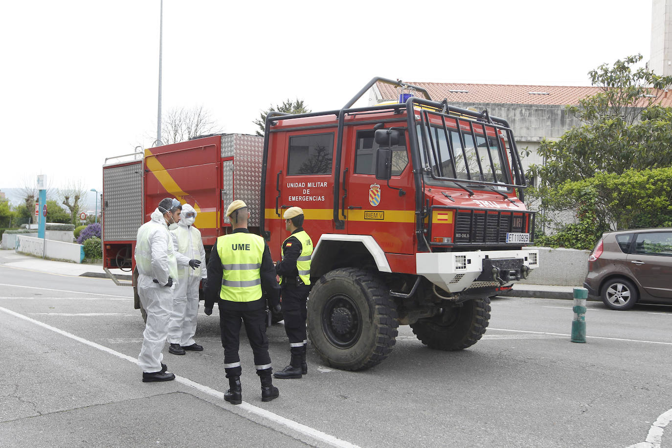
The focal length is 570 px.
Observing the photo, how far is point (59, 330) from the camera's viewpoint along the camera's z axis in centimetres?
843

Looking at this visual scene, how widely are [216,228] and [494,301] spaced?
7.81 meters

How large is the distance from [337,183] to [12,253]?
35.0 m

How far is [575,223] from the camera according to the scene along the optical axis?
15.8 meters

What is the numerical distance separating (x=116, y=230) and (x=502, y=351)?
6600mm

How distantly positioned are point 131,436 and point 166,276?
1.89m

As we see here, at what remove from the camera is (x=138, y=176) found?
30.8 feet

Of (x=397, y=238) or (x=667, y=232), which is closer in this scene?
(x=397, y=238)

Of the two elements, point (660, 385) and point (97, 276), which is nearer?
point (660, 385)

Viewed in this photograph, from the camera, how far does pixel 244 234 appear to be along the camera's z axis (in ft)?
16.8

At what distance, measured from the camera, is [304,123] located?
23.0 feet

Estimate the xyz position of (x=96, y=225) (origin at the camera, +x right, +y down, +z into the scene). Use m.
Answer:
(-12.20, 0.06, 29.12)

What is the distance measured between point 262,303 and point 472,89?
84.9ft

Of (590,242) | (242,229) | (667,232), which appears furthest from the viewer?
(590,242)

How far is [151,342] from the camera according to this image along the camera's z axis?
19.0 ft

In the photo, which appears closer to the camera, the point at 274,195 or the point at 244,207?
the point at 244,207

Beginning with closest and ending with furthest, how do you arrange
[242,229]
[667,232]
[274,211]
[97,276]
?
[242,229] → [274,211] → [667,232] → [97,276]

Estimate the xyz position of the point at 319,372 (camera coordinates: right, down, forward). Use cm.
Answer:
(-18, 161, 618)

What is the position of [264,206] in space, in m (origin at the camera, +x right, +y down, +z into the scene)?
(-0.92, -0.23, 7.34)

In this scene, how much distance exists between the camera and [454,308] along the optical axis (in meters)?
7.24

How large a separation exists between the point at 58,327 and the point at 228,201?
3512mm

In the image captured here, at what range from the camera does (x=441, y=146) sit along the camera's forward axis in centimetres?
618

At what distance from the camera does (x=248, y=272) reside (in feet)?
16.6
